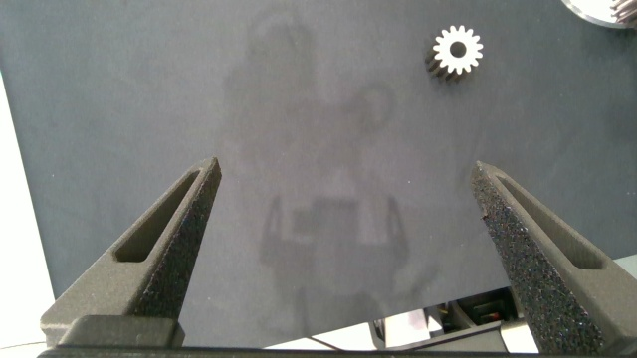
Operator: Compute the depth of pixel [412, 29] in camera coordinates.
Robot: 30.6 centimetres
Operator: What's the camera depth reading for the smaller gear @ [458, 50]?
Robot: 28.9 centimetres
Operator: please estimate depth for pixel [426, 276]
Robot: 29.7 centimetres
Operator: Pixel [521, 144] is how far from the camera?
Robot: 30.1 centimetres
Operator: Is pixel [359, 190] nearer than 50 centimetres to the camera or not? Yes or no?
Robot: Yes
Operator: distance from camera to pixel [262, 76]?
Robot: 30.5 centimetres
Operator: Please estimate how far the smaller gear @ [458, 50] lies from pixel [359, 190].
Robot: 15.4 centimetres
Operator: From this vantage point, how far off is pixel [423, 232]?
Robot: 29.8 centimetres
